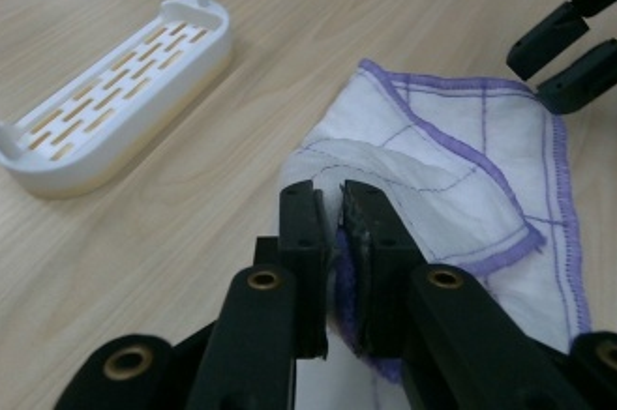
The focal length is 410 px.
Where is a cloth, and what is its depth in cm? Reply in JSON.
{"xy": [454, 143], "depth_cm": 21.7}
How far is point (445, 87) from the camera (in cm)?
24.8
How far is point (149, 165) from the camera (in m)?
0.229
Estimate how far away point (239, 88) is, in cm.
26.4
